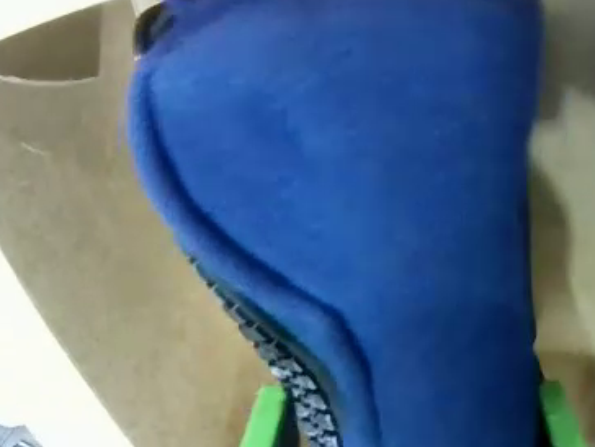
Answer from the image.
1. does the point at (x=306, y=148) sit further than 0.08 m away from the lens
yes
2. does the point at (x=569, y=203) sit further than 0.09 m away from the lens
yes
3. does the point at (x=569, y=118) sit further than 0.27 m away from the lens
no
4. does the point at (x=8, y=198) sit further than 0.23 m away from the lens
no
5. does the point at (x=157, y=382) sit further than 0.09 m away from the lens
yes
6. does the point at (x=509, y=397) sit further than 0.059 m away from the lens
yes
